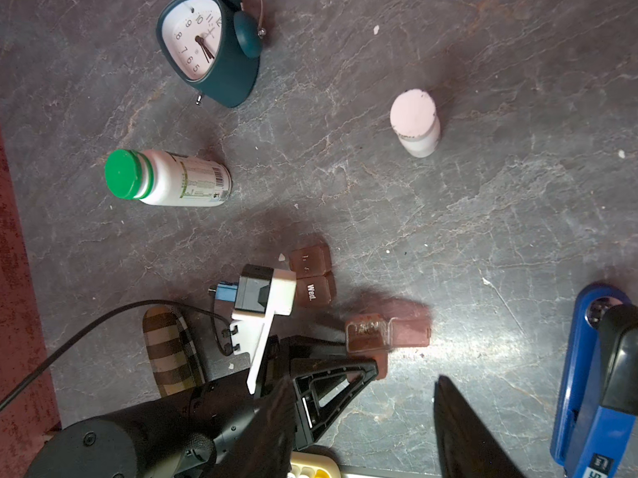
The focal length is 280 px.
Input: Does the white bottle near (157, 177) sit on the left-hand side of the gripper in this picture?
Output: yep
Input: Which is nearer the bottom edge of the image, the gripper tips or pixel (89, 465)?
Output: pixel (89, 465)
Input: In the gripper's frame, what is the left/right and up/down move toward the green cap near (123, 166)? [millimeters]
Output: left by 201 millimeters / up by 30 millimeters
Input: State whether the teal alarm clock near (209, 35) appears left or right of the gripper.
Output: left
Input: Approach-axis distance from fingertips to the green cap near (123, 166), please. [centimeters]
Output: roughly 17.9 centimeters
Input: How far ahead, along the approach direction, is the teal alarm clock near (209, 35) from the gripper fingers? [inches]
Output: roughly 10.6 inches
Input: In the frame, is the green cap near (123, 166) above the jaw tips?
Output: yep
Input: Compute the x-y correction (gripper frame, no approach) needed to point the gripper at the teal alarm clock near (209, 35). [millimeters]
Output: left by 145 millimeters / up by 129 millimeters
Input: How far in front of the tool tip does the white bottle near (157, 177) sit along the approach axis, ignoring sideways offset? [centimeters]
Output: roughly 18.9 centimeters
